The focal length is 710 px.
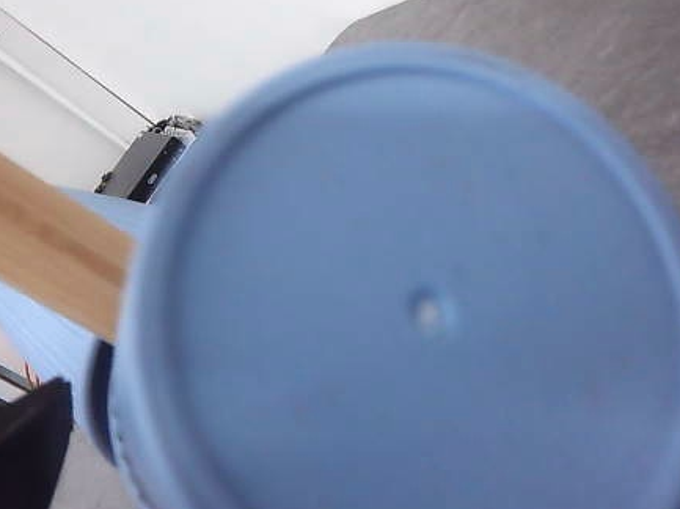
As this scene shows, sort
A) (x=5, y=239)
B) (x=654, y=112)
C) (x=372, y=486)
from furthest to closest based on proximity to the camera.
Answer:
1. (x=654, y=112)
2. (x=5, y=239)
3. (x=372, y=486)

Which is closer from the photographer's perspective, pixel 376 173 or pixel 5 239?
pixel 376 173

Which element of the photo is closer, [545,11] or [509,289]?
[509,289]

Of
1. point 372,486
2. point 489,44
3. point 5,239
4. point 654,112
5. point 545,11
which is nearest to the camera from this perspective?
point 372,486

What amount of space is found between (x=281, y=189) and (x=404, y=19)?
79.3 cm

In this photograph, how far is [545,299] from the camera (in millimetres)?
75

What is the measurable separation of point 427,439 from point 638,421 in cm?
2.2

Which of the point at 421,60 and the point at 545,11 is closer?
the point at 421,60

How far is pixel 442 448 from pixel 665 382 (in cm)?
2.5

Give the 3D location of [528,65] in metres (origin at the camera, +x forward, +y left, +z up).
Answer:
(0.556, -0.146, 0.148)

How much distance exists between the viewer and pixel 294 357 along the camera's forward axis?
6.9 cm

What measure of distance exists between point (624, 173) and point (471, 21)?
64.3cm

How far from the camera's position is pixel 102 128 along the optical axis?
5.180ft

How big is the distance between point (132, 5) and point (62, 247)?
3.698 ft

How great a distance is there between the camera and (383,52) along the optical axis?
7.9 cm

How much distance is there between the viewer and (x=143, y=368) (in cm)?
6.5

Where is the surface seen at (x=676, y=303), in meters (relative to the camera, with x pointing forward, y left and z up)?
(0.077, -0.035, -0.005)

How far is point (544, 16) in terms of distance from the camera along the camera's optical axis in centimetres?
58.3

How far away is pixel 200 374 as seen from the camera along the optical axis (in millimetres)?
67

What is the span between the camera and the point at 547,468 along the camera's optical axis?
2.79 inches

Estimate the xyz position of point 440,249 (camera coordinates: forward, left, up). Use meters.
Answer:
(0.075, -0.010, 0.001)

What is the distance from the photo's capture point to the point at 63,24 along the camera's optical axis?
130.9 cm

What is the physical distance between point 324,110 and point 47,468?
0.076 meters
